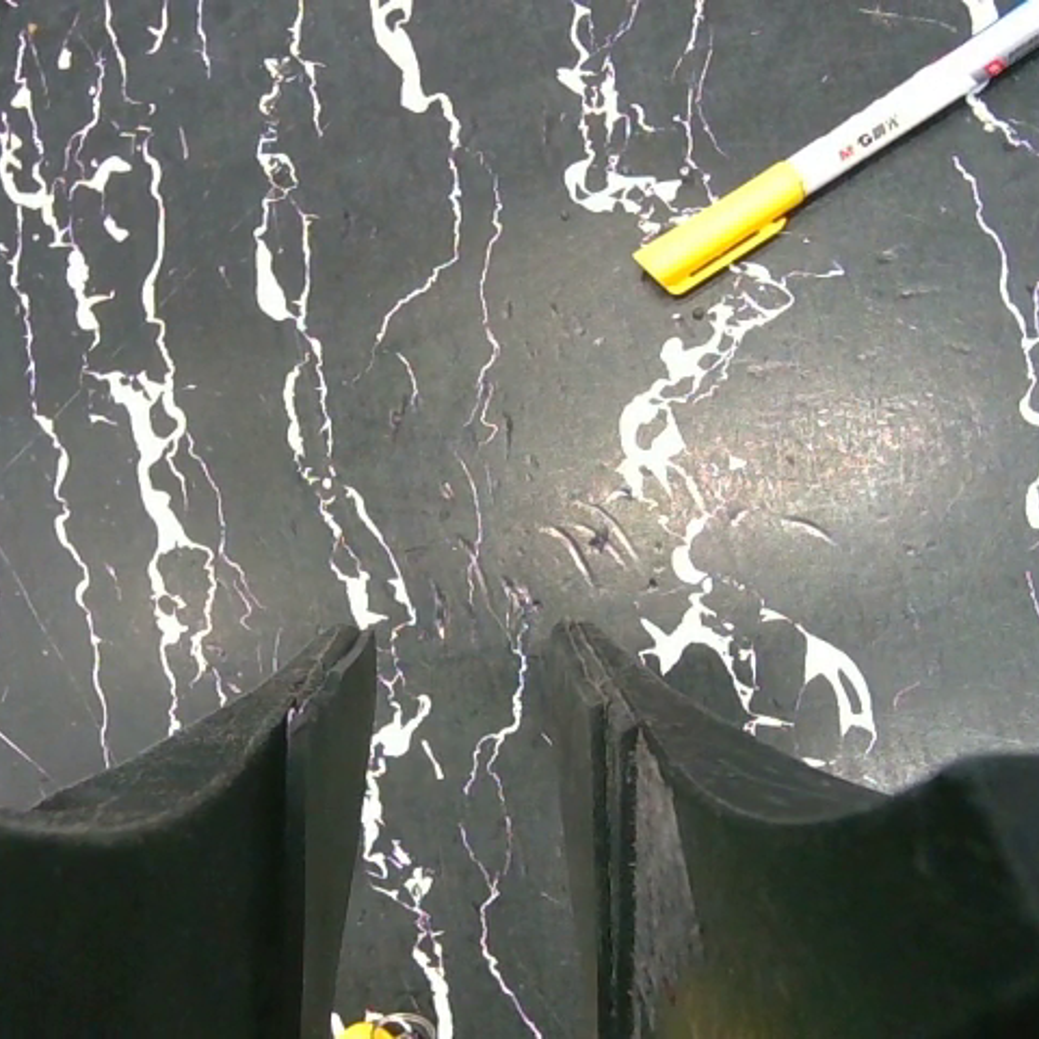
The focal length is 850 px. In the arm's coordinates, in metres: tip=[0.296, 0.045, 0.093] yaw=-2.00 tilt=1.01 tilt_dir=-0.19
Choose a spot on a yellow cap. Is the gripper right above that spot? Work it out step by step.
Yellow cap: pixel (721, 228)
Going straight down, the gripper lands at: (551, 615)
Gap right in the image ≈ 0.047 m
Gap up in the image ≈ 0.095 m
Image right, in the arm's axes = (cos(yaw), sin(yaw)) = (cos(-2.00), sin(-2.00)) = (-0.416, -0.909)
Image up, in the arm's axes = (-sin(yaw), cos(yaw)) = (0.909, -0.416)
Move = gap right · image right + gap up · image up = 0.047 · (-0.416, -0.909) + 0.095 · (0.909, -0.416) = (0.067, -0.082) m
New position = tip + move = (0.296, 0.045) + (0.067, -0.082) = (0.363, -0.037) m
Distance to move = √(0.067² + (-0.082)²) = 0.106 m
Lined up (within 0.02 m)? 0.106 ≥ 0.02, so no
